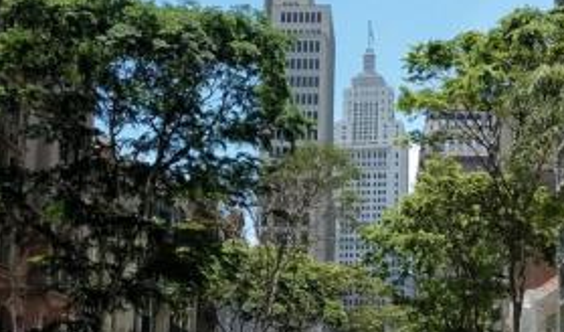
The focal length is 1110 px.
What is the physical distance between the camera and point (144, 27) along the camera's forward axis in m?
32.7

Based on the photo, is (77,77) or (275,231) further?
(275,231)

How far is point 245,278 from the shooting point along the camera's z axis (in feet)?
175

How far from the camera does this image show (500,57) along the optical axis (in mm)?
35753

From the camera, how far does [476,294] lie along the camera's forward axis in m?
43.0

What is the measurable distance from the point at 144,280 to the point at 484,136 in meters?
12.5

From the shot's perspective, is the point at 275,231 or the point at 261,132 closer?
the point at 261,132

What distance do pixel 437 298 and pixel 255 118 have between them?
15.5 metres

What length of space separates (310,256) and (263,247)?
13.7 metres

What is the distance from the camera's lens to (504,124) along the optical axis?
37509 mm

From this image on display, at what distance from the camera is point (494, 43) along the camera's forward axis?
3593cm

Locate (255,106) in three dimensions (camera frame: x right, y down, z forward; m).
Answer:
(-0.80, -1.81, 34.10)

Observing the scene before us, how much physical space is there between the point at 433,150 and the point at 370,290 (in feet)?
74.8

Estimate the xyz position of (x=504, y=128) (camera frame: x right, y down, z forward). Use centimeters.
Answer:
(794, -133, 3959)

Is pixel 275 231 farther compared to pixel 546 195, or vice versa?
pixel 275 231

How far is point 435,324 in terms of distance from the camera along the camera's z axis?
53.7 meters

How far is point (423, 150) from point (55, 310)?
20411 mm

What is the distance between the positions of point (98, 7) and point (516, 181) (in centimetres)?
1456

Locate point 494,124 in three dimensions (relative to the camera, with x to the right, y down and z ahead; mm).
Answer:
(7167, -1397, 37458)

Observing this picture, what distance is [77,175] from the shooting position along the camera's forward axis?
33.5m

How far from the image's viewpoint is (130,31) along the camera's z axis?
3231cm
